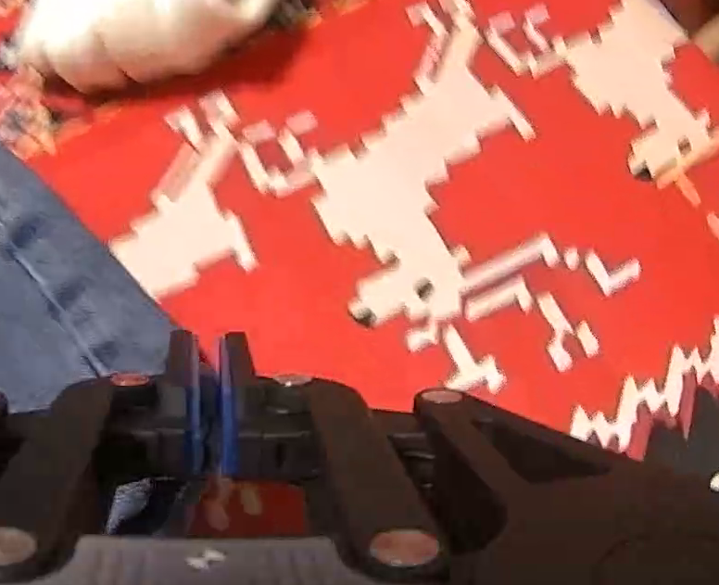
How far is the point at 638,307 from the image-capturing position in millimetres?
208

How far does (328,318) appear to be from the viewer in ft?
0.727

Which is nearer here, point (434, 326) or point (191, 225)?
point (434, 326)

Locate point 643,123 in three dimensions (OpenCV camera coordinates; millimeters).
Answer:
(108, -57, 237)

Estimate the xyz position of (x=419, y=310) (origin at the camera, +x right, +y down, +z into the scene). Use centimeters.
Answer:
(1.9, 0.6, 21.8)

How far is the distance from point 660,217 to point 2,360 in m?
0.230

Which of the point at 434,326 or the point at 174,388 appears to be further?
the point at 434,326

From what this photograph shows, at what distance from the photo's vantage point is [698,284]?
20.8 cm

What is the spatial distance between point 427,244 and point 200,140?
0.101 m

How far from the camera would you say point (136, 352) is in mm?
212

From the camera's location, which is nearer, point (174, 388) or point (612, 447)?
point (174, 388)

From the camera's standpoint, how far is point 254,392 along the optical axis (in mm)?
103

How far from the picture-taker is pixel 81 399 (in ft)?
0.285

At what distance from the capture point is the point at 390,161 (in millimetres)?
245

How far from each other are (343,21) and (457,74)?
5.9 cm

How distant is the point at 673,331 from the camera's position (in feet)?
0.665

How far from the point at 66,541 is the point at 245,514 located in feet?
0.466

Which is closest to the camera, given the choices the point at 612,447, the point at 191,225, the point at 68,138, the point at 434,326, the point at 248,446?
the point at 248,446

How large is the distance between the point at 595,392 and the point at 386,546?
0.156 metres

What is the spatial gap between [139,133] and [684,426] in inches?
9.08

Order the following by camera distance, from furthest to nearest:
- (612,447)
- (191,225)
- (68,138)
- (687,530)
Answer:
(68,138)
(191,225)
(612,447)
(687,530)

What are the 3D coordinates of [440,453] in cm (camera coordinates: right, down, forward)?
(1.0, 2.0, 8.2)

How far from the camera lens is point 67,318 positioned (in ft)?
0.723
